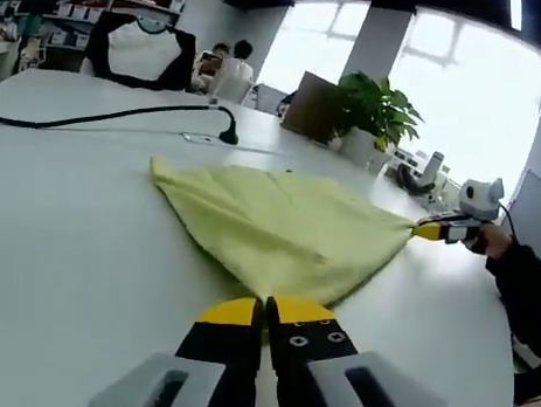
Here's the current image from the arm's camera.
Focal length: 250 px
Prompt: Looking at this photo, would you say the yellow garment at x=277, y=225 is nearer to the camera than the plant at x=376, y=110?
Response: Yes

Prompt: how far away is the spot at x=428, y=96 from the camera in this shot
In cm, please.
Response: Close to 200.4cm.

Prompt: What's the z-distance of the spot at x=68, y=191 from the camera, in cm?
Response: About 15.1cm.

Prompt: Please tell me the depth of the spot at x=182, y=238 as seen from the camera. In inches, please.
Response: 6.9in or so.

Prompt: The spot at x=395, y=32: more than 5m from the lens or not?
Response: No

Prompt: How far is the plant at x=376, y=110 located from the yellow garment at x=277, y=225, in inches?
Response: Around 30.8in.

